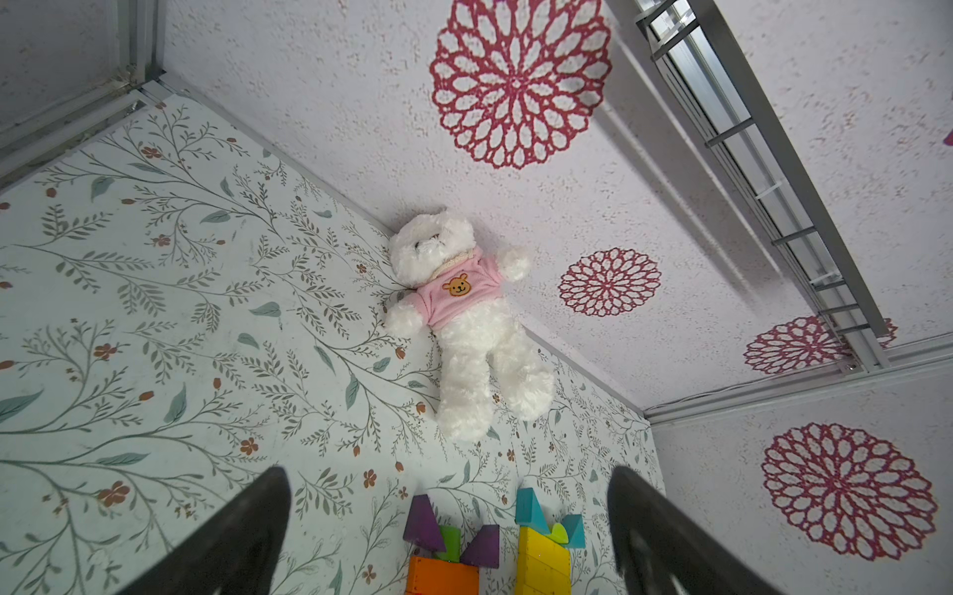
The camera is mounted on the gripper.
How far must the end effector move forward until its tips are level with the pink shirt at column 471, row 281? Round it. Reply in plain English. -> The pink shirt at column 471, row 281 lies ahead of the gripper tips, along the gripper axis, by 36 centimetres.
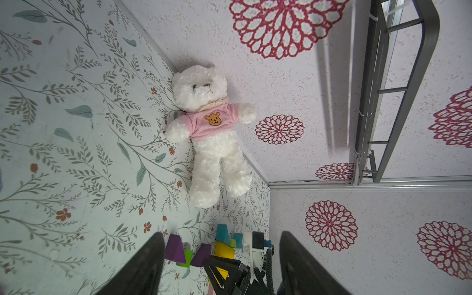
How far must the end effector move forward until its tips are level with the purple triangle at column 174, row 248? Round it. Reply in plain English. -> The purple triangle at column 174, row 248 lies ahead of the gripper tips, along the gripper axis, by 14 centimetres.
